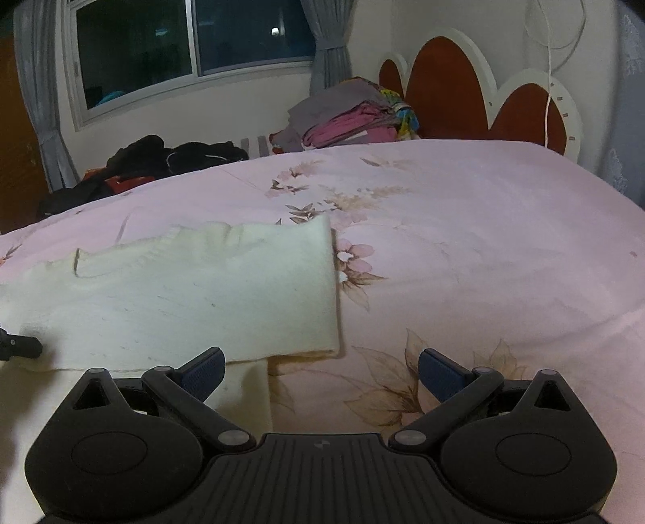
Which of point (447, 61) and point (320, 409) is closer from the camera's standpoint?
point (320, 409)

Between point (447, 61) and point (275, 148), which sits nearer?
point (447, 61)

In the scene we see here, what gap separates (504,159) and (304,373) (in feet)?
1.81

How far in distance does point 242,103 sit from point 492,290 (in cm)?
188.0

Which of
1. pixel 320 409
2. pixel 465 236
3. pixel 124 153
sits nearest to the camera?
pixel 320 409

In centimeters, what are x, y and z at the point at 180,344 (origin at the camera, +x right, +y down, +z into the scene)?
(-10.3, 4.8, 19.9)

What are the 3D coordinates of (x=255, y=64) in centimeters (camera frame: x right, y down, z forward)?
(-41.4, -134.9, 150.6)

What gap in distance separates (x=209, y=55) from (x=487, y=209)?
1915mm

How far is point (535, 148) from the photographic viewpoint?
21.30 inches

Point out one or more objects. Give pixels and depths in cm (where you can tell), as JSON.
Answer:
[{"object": "window", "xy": [194, 48]}, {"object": "sweater", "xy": [202, 290], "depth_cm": 24.2}]

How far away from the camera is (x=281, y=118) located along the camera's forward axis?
5.647ft

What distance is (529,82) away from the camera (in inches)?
24.27

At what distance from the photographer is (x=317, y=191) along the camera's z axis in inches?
14.96

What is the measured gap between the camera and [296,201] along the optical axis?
36.0 centimetres

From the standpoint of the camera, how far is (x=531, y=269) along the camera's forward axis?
9.62 inches

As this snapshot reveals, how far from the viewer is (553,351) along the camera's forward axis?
174 millimetres

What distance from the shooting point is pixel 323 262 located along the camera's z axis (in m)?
0.27

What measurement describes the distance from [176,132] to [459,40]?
166.5 centimetres
